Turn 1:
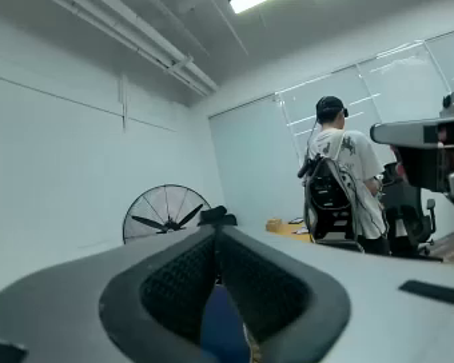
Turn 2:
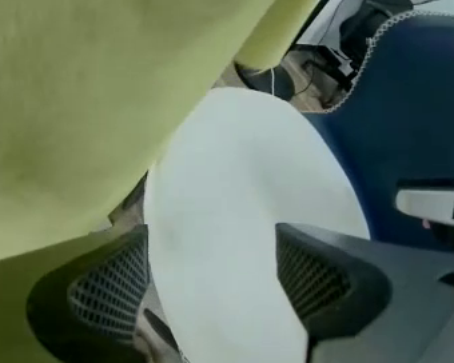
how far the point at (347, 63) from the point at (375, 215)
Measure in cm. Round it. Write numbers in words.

one hundred fifty-seven centimetres

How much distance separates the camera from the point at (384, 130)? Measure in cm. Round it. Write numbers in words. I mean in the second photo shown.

thirty-one centimetres

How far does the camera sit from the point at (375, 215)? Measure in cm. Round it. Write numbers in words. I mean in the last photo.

thirty-six centimetres

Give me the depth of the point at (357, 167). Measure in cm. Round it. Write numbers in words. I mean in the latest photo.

thirty-six centimetres

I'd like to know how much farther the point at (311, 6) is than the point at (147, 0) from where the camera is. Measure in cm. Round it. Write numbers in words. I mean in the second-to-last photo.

forty-eight centimetres

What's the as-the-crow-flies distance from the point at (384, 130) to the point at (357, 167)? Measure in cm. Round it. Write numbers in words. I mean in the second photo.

nine centimetres

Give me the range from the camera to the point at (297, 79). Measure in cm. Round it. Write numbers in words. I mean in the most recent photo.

one hundred thirty-seven centimetres

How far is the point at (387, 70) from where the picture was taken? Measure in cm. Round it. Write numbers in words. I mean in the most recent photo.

twenty-six centimetres

